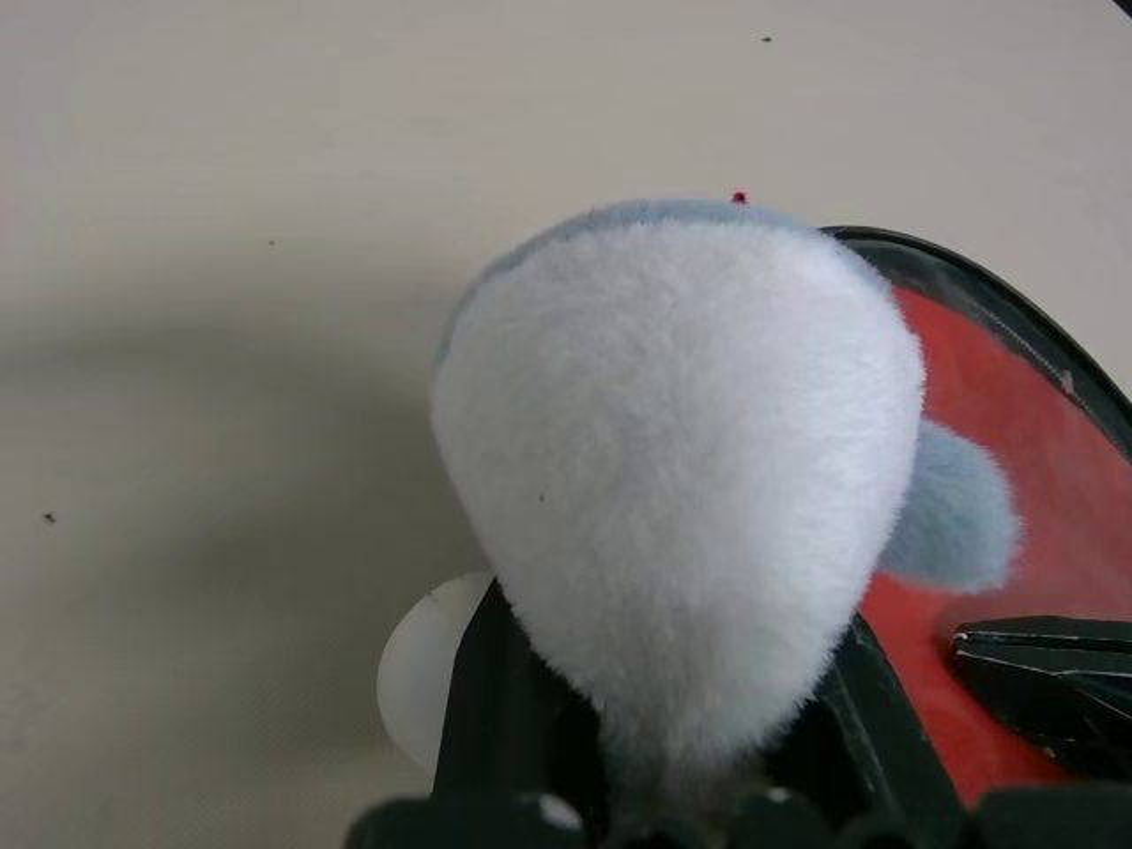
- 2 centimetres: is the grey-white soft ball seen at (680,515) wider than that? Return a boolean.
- True
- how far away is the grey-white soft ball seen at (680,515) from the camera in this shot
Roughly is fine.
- 0.06 metres
